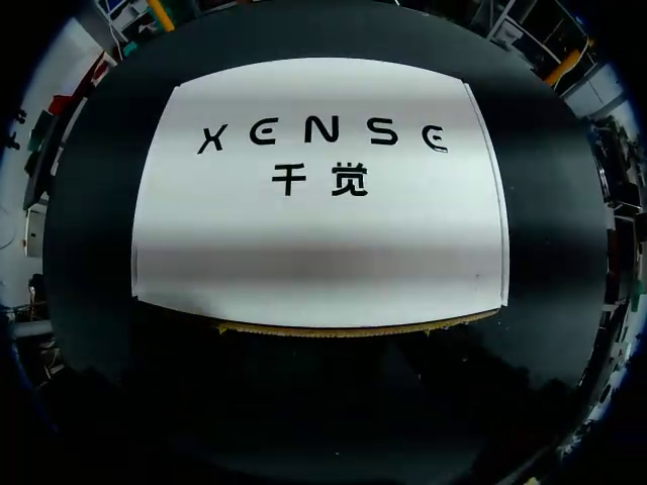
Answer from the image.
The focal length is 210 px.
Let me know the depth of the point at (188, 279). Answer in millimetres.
80 millimetres.
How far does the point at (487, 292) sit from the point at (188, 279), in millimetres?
137 millimetres.
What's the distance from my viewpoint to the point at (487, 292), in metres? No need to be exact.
0.08 metres.
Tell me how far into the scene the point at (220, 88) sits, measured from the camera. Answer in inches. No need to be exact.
4 inches.
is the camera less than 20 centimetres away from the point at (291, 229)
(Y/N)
Y.
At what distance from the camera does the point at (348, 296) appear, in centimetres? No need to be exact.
8 centimetres.
